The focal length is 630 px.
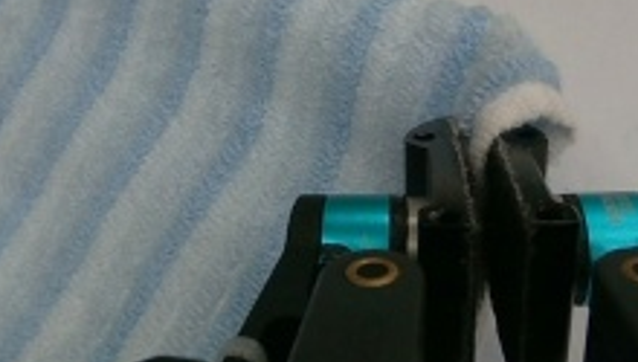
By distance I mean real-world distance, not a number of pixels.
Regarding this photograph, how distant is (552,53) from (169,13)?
0.303 ft

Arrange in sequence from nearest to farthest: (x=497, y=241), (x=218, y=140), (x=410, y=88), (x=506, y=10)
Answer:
(x=497, y=241) → (x=410, y=88) → (x=218, y=140) → (x=506, y=10)

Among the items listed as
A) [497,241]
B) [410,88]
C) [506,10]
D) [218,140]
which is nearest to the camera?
[497,241]

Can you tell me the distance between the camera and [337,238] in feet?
0.273

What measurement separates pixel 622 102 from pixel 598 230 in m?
0.078

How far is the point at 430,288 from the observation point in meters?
0.080

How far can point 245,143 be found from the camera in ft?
0.424

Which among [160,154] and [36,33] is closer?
[160,154]

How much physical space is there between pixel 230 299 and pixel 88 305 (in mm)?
27

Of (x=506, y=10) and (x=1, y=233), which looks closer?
(x=1, y=233)

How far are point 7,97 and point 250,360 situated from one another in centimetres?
11.9

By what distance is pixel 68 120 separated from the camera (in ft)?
0.483

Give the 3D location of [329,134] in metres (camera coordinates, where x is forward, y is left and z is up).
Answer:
(0.122, -0.002, 0.009)

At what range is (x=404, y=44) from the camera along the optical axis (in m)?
0.113

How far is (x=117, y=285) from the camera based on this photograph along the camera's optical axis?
12.0cm

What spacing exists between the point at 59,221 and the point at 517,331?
0.094 meters

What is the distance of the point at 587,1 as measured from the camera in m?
0.158

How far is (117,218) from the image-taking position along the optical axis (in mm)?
128

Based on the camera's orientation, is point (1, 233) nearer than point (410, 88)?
No

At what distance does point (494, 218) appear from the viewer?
0.089 meters

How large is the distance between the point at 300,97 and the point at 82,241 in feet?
0.164

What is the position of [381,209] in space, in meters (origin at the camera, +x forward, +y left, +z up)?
(0.084, -0.009, -0.004)

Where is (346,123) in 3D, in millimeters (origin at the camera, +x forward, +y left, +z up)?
(120, -6, 11)
